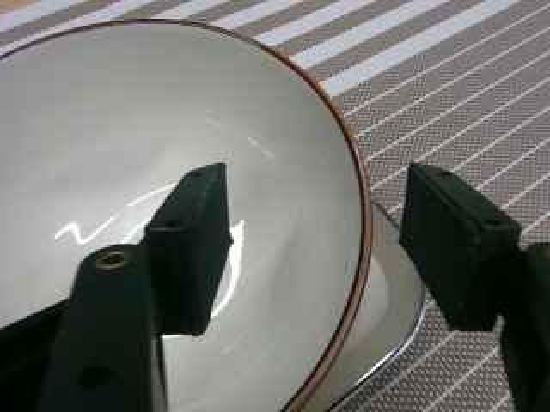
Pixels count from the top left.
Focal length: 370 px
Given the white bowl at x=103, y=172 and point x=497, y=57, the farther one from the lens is point x=497, y=57.
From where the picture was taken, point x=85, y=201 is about 135 mm away.
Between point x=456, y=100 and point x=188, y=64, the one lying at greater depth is point x=456, y=100.
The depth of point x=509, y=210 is 152 mm.
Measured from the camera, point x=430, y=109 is 175 mm away.
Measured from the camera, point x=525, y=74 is 183 mm away.
